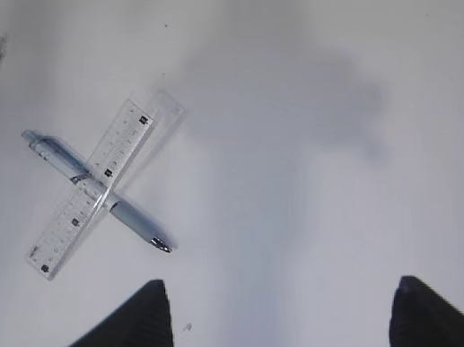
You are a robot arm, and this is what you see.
fingertip plane to the ruler located at column 131, row 127 (millimetres)	219
fingers to the pen located at column 48, row 147 forward along the approach axis (millimetres)	236
the ruler located at column 131, row 127 horizontal offset from tool tip (millimetres)	103 left
left or right from the fingertips to the pen located at column 48, row 147	left
